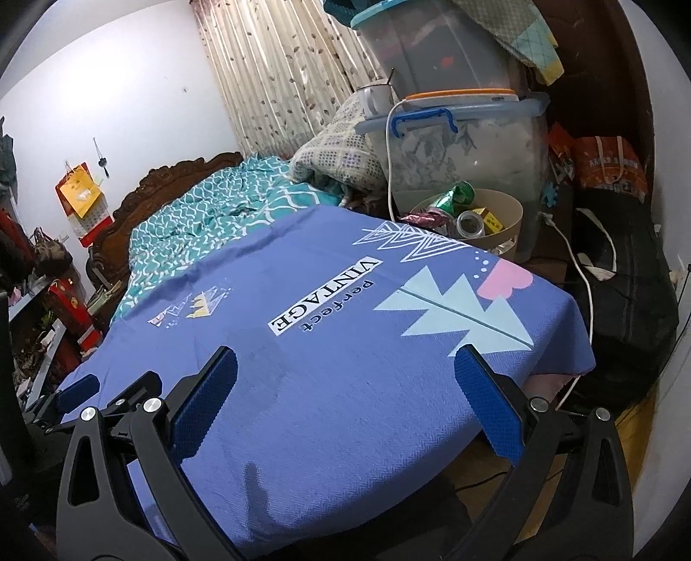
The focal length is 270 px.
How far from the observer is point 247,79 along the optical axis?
1.649 metres

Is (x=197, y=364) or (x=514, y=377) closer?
(x=514, y=377)

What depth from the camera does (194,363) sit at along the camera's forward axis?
0.314 meters

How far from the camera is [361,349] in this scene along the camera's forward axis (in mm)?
250

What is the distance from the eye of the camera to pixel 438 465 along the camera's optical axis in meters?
0.151

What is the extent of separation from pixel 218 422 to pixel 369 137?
706mm

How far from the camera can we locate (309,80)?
1.333m

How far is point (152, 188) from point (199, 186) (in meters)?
0.466

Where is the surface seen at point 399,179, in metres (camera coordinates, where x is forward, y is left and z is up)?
(0.648, -0.139, 0.254)

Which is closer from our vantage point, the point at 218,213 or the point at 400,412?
the point at 400,412

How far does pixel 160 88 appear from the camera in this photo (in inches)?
60.92

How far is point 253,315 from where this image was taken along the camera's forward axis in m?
0.367

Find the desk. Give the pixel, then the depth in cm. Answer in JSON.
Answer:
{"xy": [346, 367], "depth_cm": 23.7}

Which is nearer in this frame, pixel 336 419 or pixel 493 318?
pixel 336 419

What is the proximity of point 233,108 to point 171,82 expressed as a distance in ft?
2.484

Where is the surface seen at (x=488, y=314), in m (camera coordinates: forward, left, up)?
(0.225, -0.135, -0.035)

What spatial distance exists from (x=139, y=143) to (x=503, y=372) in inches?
107.34

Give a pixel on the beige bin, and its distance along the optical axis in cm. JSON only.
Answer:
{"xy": [505, 216], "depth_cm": 43.3}

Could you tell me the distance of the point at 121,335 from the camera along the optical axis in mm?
512
